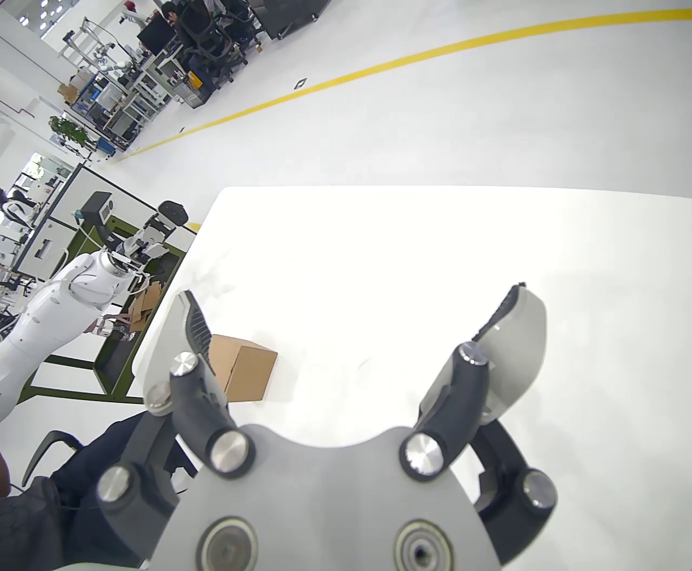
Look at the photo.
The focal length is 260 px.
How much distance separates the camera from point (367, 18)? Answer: about 220 cm
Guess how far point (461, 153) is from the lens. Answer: about 113 cm
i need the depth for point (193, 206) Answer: about 231 cm
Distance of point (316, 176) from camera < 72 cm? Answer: nope
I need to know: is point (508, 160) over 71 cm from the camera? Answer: yep
